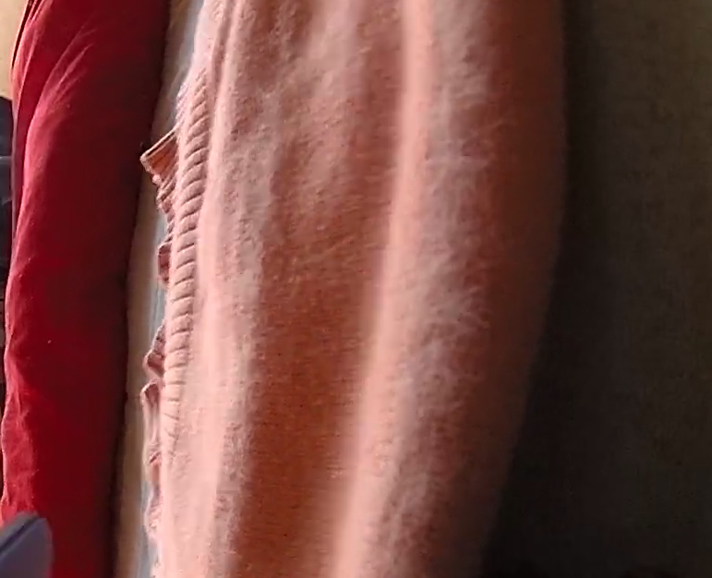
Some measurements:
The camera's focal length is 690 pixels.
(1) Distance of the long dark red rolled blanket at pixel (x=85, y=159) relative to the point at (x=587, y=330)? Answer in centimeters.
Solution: 53.9 cm
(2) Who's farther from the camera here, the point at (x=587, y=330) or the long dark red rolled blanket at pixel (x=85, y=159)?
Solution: The long dark red rolled blanket at pixel (x=85, y=159)
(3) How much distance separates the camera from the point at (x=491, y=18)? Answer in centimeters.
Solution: 10.6 cm
